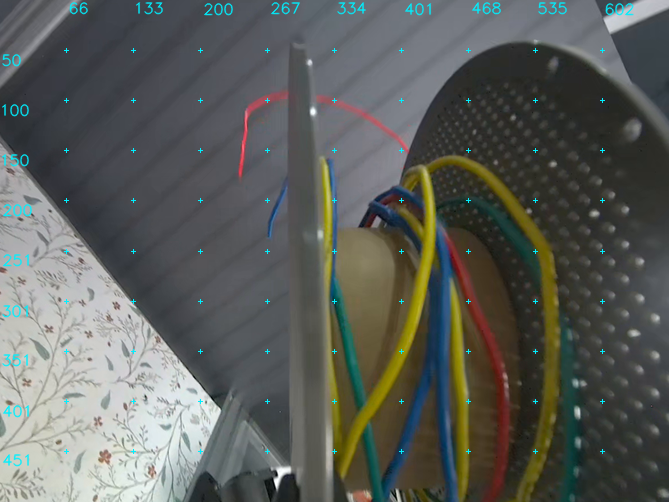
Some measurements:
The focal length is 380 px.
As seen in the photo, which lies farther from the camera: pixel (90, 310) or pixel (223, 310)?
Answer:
Pixel (223, 310).
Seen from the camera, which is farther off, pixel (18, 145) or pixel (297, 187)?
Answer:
Pixel (18, 145).
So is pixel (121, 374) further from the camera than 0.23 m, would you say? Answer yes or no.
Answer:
Yes.
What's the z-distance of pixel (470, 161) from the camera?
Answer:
0.121 m.
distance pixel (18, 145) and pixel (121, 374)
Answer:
0.478 m.
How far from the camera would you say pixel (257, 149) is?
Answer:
0.713 m.
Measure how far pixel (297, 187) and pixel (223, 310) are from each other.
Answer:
0.764 m.
